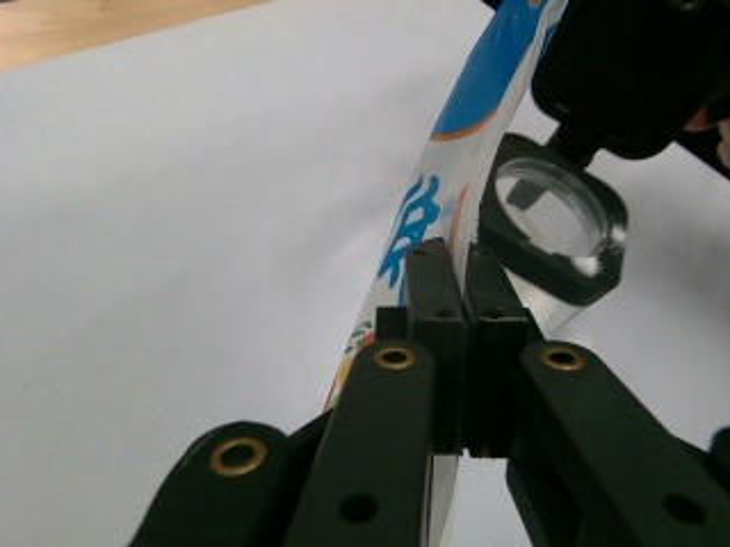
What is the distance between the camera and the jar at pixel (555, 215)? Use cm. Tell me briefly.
22.6cm, roughly.
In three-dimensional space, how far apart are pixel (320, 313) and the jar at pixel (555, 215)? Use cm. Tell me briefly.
Around 12.2cm.
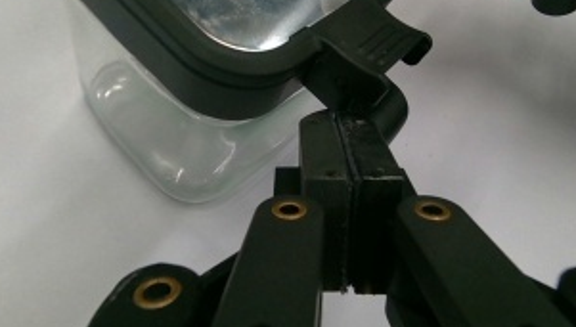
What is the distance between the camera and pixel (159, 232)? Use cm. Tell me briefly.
14.9cm, roughly.
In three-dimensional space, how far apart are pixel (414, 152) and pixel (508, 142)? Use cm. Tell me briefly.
Around 6.3cm.
